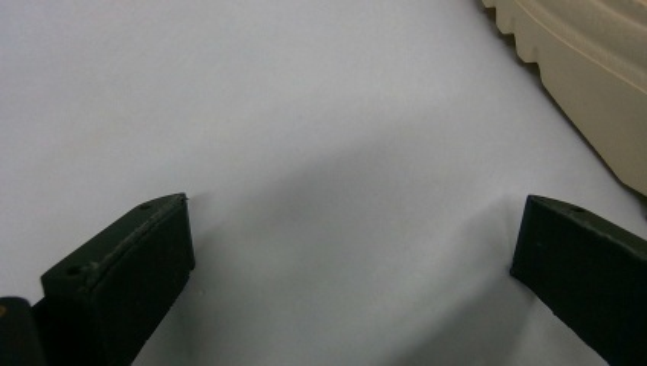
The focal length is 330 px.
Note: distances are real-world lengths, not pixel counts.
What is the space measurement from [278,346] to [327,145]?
0.064 meters

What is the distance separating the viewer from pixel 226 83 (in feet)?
0.414

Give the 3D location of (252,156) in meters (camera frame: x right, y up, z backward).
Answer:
(-0.024, 0.009, -0.113)

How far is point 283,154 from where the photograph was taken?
0.113 metres

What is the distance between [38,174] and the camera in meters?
0.110

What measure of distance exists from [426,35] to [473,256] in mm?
92

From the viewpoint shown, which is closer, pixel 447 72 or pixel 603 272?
pixel 603 272

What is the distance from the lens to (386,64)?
130 millimetres

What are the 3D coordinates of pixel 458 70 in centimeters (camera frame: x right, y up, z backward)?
(5.4, 4.4, -12.9)

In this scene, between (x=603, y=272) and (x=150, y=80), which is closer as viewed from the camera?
(x=603, y=272)

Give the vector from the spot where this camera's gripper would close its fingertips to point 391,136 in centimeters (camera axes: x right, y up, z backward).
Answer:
(1.4, 2.3, -0.4)

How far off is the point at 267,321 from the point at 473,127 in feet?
0.311

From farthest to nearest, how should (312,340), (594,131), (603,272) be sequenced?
(594,131) > (312,340) > (603,272)

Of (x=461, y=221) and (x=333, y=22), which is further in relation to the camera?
(x=333, y=22)

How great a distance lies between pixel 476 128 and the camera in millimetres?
118

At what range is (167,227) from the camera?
7.4 centimetres

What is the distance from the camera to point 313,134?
11.7cm

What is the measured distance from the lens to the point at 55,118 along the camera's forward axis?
119 millimetres

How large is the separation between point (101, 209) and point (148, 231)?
0.050 m

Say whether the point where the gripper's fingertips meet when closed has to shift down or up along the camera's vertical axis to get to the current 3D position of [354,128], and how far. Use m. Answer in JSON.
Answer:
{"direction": "up", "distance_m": 0.026}

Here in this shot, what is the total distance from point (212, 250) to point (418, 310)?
6.2 centimetres

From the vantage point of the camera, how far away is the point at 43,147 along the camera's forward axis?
0.375 ft

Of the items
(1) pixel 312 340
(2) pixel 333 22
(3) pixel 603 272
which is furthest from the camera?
(2) pixel 333 22

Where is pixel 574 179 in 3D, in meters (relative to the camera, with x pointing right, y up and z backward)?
(0.086, 0.001, -0.111)

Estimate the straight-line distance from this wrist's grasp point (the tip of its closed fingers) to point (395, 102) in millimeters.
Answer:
41

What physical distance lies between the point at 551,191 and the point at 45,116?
18.0 cm

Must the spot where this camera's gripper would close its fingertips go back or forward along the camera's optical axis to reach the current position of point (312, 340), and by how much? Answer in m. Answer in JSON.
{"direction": "back", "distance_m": 0.022}
